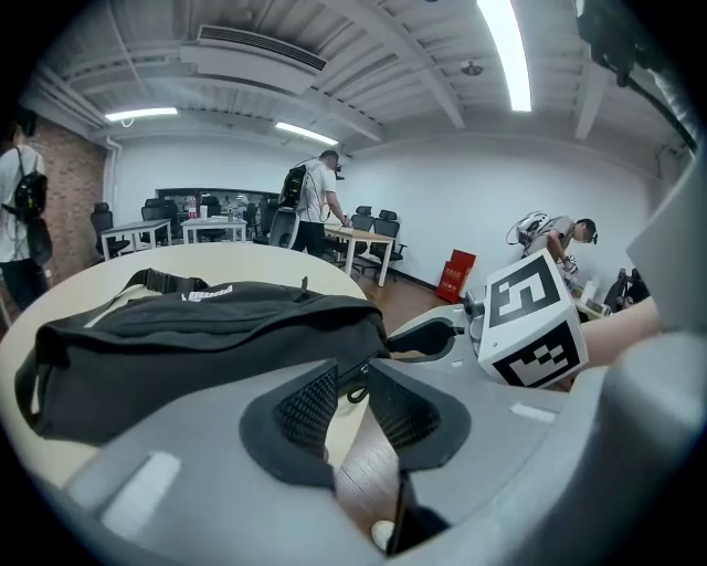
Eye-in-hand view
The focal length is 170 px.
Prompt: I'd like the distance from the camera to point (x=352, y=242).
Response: ~1.861 m

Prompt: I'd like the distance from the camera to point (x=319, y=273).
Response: ~0.498 m

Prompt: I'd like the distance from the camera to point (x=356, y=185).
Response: ~3.810 m

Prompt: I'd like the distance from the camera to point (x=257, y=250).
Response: ~0.665 m

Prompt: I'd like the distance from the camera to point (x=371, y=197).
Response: ~3.523 m

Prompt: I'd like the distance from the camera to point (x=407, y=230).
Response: ~3.027 m

